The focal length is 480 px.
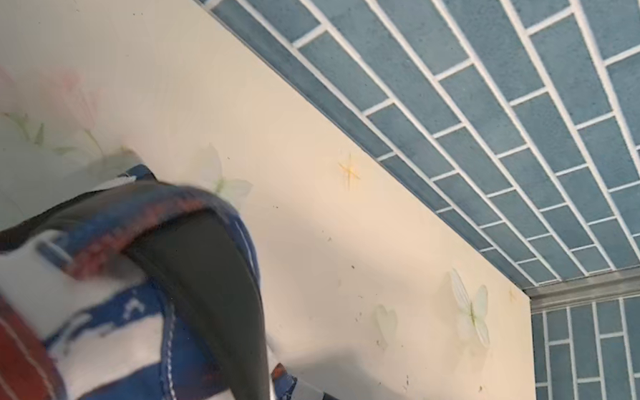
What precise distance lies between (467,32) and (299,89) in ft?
0.475

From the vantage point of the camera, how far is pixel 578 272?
66.9cm

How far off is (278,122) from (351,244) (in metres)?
0.113

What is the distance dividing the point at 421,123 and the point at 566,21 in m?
0.150

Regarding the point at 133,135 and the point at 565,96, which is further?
the point at 565,96

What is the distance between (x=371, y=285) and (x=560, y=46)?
0.784 ft

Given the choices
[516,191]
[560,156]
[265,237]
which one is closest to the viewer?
[265,237]

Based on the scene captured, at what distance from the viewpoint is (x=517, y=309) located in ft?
2.165

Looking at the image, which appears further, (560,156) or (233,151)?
(560,156)

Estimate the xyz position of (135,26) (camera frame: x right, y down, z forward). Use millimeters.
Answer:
(-108, -96, 331)

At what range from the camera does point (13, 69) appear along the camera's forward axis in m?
0.269

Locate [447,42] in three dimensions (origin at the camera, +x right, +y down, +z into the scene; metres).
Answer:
(0.099, -0.110, 0.373)

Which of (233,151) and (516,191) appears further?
(516,191)

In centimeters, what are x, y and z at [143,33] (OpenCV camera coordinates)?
(-10.4, -9.3, 33.2)

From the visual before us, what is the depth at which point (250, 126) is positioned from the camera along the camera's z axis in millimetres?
375

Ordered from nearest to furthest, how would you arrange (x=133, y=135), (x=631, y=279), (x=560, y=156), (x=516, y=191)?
(x=133, y=135) < (x=560, y=156) < (x=516, y=191) < (x=631, y=279)

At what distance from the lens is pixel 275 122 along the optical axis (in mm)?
396

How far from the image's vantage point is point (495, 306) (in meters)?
0.608

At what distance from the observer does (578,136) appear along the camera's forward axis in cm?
44.3

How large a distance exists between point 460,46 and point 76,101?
0.850ft

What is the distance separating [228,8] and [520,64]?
8.81 inches

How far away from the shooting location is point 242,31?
0.385 metres

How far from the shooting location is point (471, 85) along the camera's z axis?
40.9 cm
